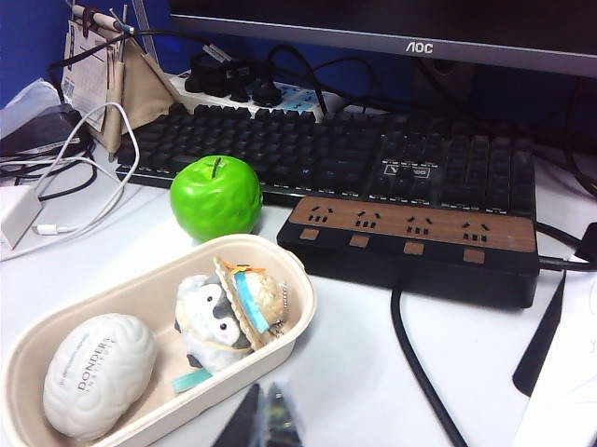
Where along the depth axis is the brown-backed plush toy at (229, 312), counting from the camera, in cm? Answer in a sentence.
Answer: The camera is separated from the brown-backed plush toy at (229, 312) by 26.4 centimetres.
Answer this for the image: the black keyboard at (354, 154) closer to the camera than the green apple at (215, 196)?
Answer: No
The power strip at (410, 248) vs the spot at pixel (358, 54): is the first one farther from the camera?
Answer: No
